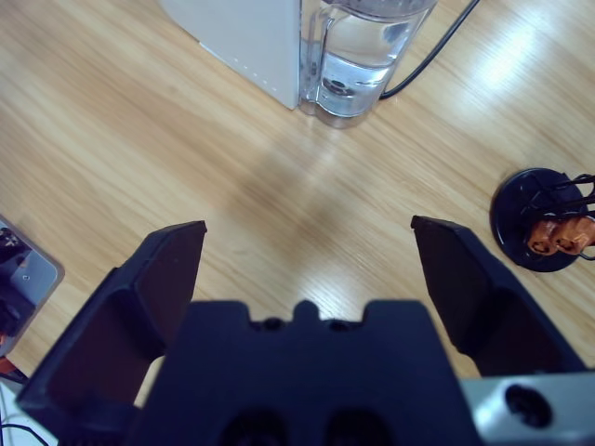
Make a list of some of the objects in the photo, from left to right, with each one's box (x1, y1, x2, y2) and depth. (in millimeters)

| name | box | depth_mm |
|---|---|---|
| white coffee machine | [161, 0, 437, 127] | 200 |
| black round stand | [490, 168, 583, 272] | 287 |
| brown coffee capsule | [528, 220, 561, 256] | 256 |
| brown coffee capsule | [552, 216, 595, 256] | 223 |

